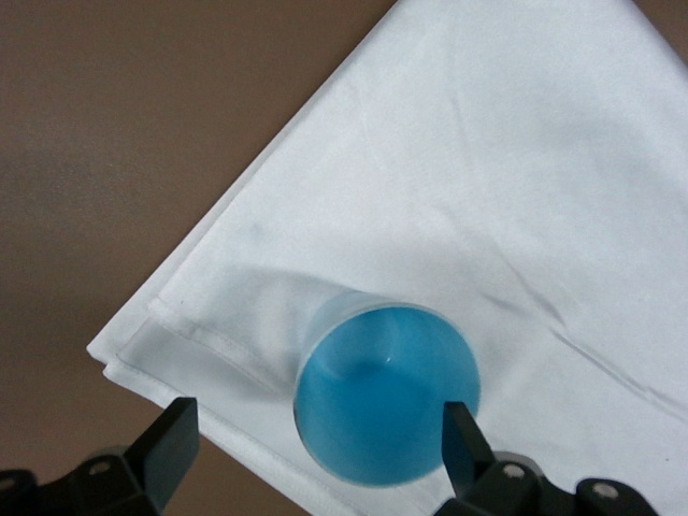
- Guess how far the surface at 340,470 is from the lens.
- ~17.7 centimetres
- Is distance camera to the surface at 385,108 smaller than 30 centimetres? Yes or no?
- yes
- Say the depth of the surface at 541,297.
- ~26.3 centimetres
